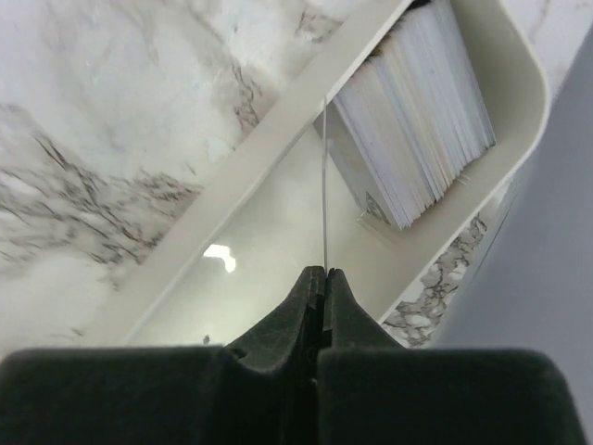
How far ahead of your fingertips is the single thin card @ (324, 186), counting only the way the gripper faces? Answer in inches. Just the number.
4.0

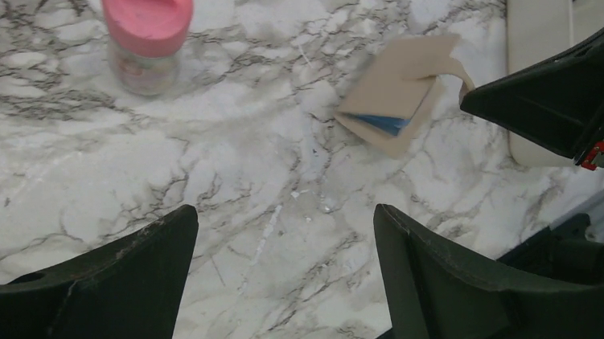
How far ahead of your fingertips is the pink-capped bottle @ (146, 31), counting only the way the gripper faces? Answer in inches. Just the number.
2.9

